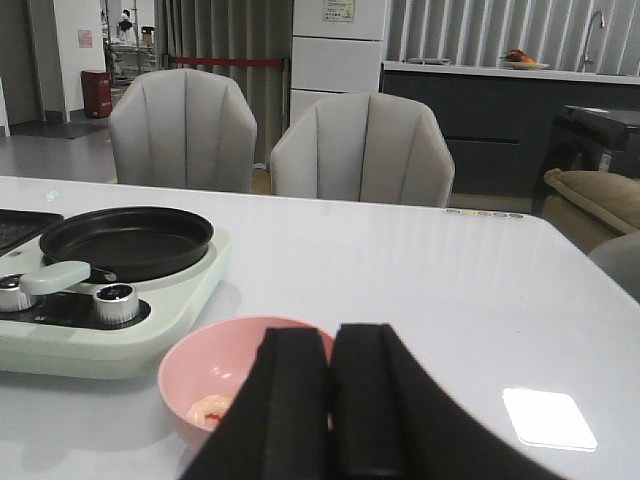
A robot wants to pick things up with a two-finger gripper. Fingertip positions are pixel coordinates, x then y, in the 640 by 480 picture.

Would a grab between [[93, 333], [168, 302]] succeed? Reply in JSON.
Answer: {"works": false, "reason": "slips"}

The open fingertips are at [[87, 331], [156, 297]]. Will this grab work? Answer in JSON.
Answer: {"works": true}

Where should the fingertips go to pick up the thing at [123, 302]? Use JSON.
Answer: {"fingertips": [[76, 315], [153, 305]]}

